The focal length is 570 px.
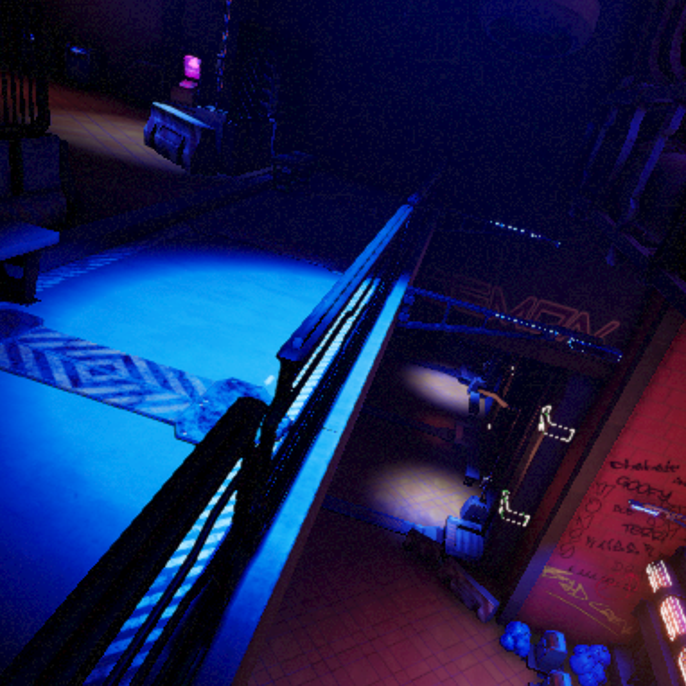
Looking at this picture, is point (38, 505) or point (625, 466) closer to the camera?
point (38, 505)

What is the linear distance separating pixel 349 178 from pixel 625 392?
9.81 m

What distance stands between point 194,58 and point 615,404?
15.2 meters

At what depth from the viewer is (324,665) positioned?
16462 mm

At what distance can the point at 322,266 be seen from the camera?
8922mm

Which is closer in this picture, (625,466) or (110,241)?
(110,241)

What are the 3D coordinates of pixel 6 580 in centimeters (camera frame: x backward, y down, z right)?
(-280, 121, -171)

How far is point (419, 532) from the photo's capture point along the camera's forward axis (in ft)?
71.5

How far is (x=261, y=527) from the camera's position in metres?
3.08

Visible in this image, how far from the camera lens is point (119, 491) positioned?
3.57 m

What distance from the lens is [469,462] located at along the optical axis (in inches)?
1088

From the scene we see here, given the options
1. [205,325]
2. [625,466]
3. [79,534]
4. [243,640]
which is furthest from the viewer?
[625,466]

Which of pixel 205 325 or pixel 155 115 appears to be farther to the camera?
pixel 155 115

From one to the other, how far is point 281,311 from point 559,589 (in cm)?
1672

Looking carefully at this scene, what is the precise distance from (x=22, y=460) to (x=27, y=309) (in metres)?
2.34

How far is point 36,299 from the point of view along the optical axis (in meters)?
5.74

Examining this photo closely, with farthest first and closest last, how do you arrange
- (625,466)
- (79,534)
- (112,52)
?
(112,52) > (625,466) > (79,534)

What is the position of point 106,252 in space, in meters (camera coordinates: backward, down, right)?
(-7.37, -1.07, -2.92)

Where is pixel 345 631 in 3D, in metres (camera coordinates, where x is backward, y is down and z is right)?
(-17.79, 9.52, 0.09)

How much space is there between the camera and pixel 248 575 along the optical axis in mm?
2982

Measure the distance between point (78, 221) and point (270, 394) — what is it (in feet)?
14.4

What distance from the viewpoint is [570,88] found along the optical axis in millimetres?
15949

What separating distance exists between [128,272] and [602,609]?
62.4 ft
